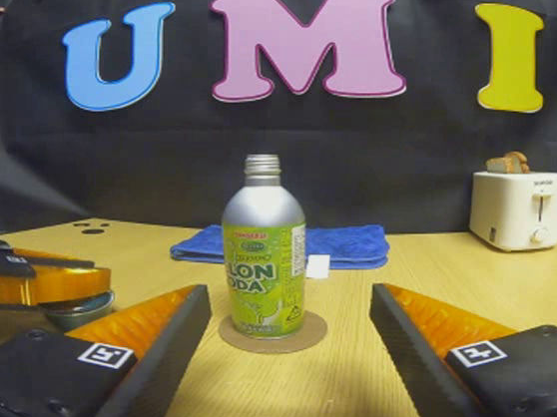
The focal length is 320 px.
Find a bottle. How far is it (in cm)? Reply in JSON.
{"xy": [264, 245], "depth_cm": 21.9}
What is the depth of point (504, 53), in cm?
47.0
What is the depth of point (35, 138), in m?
0.575
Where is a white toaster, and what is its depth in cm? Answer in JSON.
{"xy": [517, 208], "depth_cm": 38.7}
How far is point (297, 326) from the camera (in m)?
0.251
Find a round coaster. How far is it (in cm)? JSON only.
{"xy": [276, 344], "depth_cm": 23.2}
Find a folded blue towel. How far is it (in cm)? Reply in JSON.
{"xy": [337, 243], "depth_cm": 48.4}
